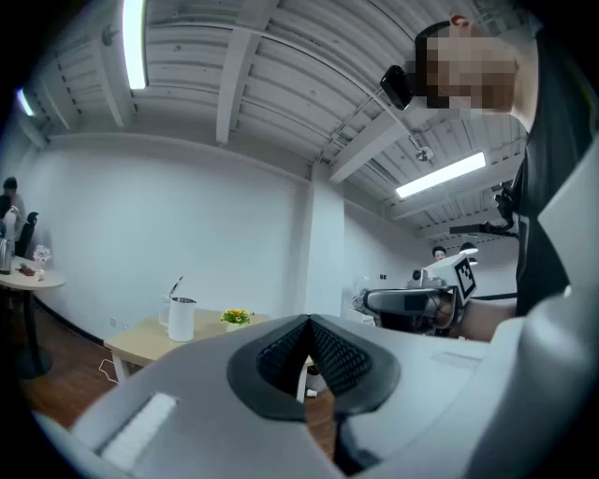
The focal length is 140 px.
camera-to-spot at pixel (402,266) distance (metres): 2.76
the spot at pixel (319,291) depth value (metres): 1.47
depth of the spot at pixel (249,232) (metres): 1.50
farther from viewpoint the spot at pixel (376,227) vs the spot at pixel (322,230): spot at pixel (376,227)
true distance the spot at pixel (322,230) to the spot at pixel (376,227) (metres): 1.47
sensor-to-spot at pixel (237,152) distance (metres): 1.48
